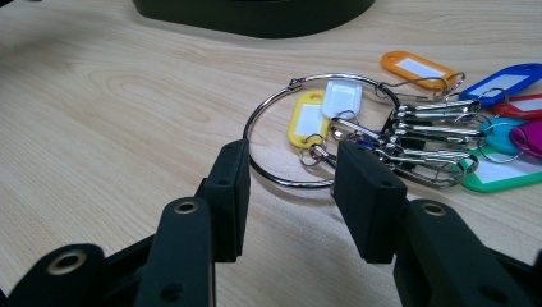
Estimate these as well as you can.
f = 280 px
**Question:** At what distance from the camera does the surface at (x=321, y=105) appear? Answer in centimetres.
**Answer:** around 16.8cm

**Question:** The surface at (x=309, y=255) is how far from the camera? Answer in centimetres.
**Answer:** around 12.0cm

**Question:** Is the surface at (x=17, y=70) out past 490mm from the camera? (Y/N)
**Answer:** N

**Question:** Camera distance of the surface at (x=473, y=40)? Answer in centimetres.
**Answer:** around 18.4cm

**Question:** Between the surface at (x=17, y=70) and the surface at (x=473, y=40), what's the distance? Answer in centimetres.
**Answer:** around 41.2cm

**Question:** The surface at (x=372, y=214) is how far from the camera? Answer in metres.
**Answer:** around 0.073m

